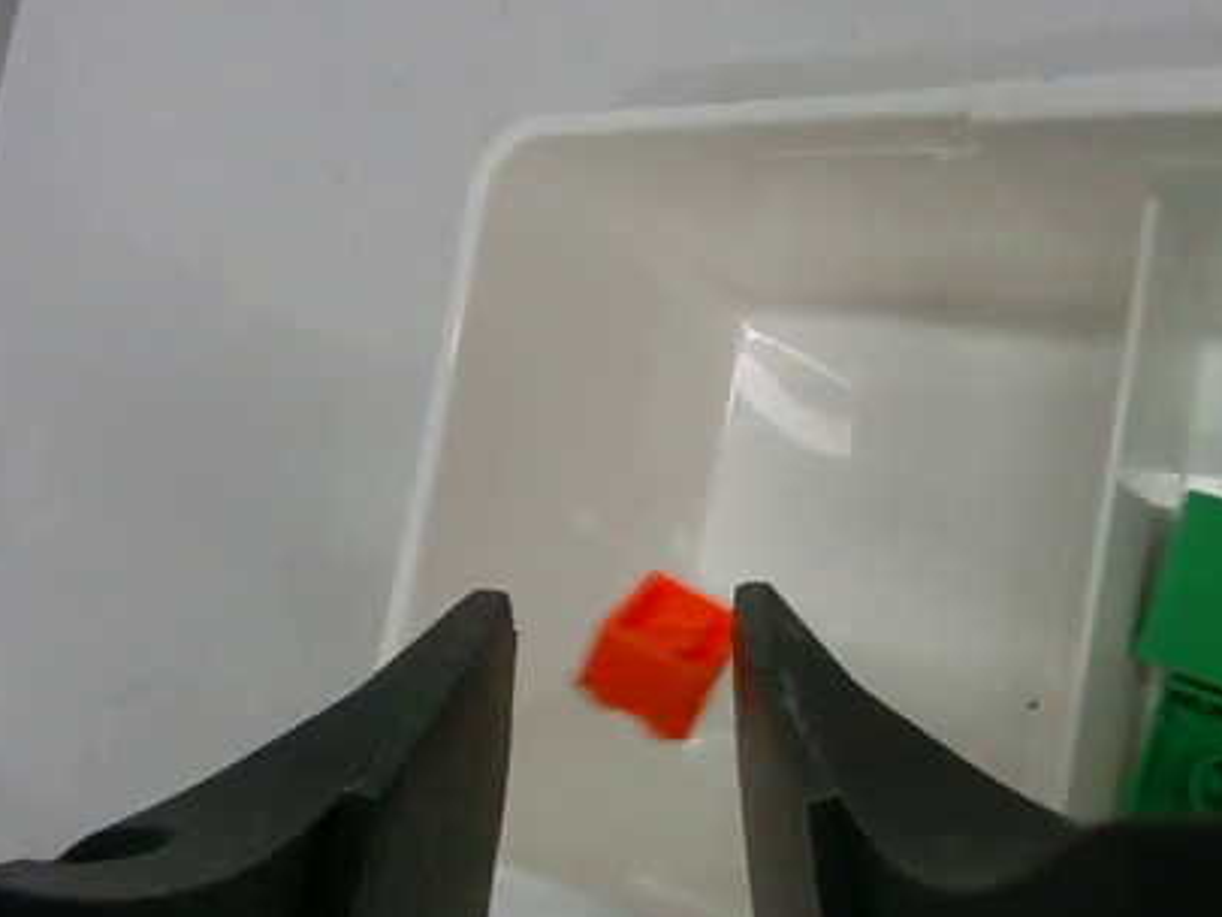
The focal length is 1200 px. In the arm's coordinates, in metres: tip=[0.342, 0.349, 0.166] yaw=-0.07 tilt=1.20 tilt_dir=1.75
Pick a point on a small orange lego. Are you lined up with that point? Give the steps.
Small orange lego: at (662, 653)
Where the gripper would land if it went straight down: (645, 616)
Offset right in the image ≈ 0.004 m
Offset up in the image ≈ -0.006 m
Image right, in the arm's axes = (cos(yaw), sin(yaw)) = (cos(-0.07), sin(-0.07)) = (0.998, -0.070)
Image up, in the arm's axes = (-sin(yaw), cos(yaw)) = (0.070, 0.998)
Move = offset right × image right + offset up × image up = 0.004 × (0.998, -0.070) + (-0.006) × (0.070, 0.998) = (0.004, -0.006) m
Target = tip + move = (0.342, 0.349) + (0.004, -0.006) = (0.346, 0.343) m
Distance to move = √(0.004² + (-0.006)²) = 0.007 m
Lined up (within 0.02 m)? 0.007 < 0.02, so yes
